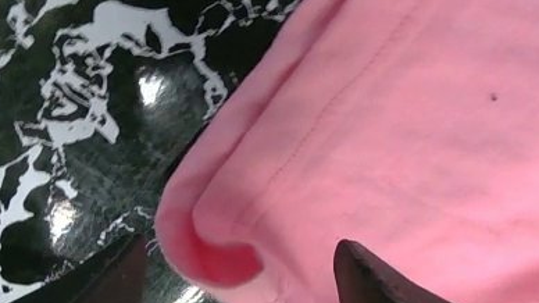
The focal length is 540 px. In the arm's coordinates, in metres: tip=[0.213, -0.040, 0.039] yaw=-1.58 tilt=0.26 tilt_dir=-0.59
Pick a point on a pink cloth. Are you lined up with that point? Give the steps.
Pink cloth: at (468, 107)
Where the gripper would land: (228, 193)
Offset right in the image ≈ 0.075 m
Offset up in the image ≈ 0.024 m
Image right, in the arm's axes = (cos(yaw), sin(yaw)) = (cos(-1.58), sin(-1.58)) = (-0.009, -1.000)
Image up, in the arm's axes = (-sin(yaw), cos(yaw)) = (1.000, -0.009)
Move = offset right × image right + offset up × image up = 0.075 × (-0.009, -1.000) + 0.024 × (1.000, -0.009) = (0.023, -0.075) m
Goal = tip + move = (0.213, -0.040) + (0.023, -0.075) = (0.236, -0.115) m
Length of the move = √(0.023² + (-0.075)²) = 0.078 m
Lined up (within 0.02 m)? 0.078 ≥ 0.02, so no
